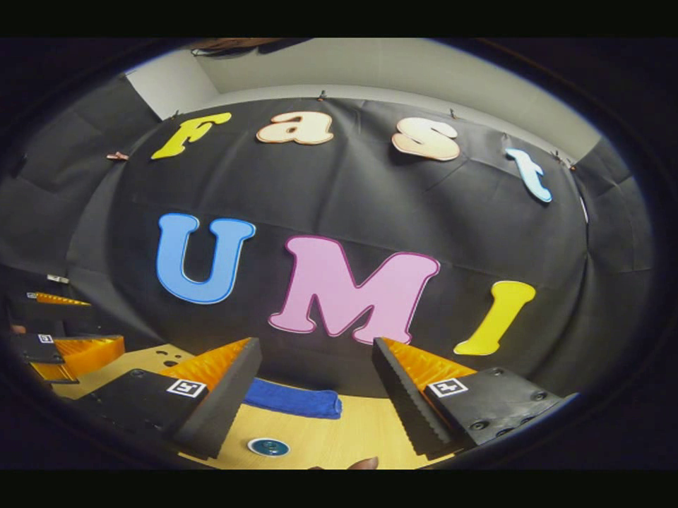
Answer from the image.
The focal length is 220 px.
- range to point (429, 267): 49.0 cm
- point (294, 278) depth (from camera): 49.2 cm
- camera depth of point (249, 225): 50.4 cm
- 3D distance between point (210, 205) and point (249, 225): 15.9 cm
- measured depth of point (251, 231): 50.2 cm
